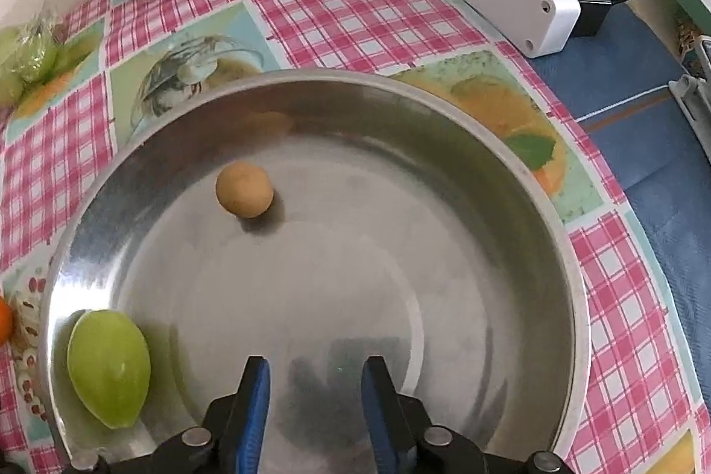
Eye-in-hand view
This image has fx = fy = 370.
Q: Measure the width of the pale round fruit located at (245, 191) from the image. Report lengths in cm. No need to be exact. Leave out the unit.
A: 3
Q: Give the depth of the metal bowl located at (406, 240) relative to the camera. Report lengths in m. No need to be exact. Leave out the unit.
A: 0.15
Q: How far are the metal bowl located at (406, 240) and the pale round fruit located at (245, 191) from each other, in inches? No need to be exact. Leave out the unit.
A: 3
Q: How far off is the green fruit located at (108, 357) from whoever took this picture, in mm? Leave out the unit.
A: 132
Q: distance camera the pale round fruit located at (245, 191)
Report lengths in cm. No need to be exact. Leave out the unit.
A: 15
